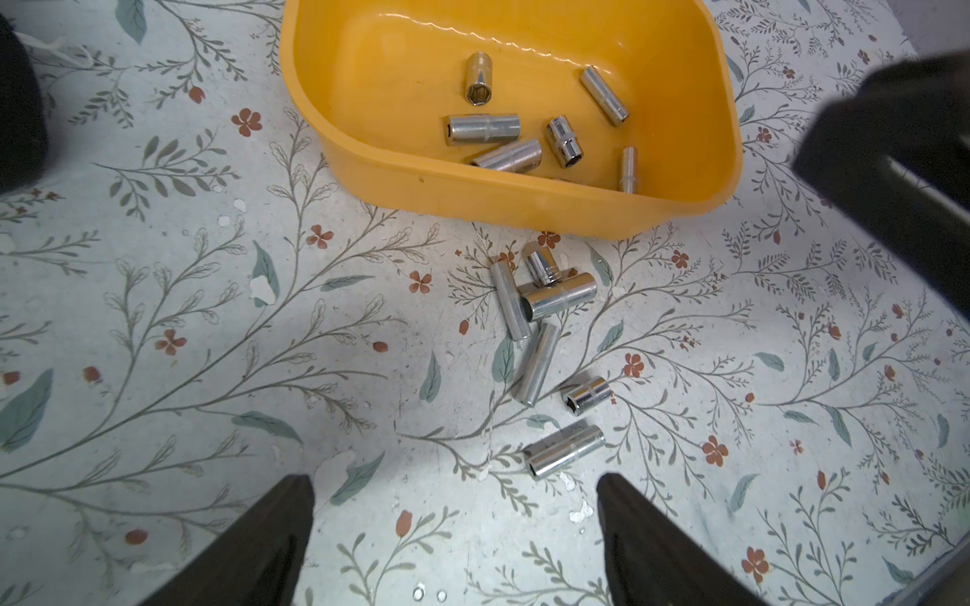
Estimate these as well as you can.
1. How long is a straight line from the fingertips to the yellow box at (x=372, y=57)?
Options: 24.7 cm | 48.9 cm
24.7 cm
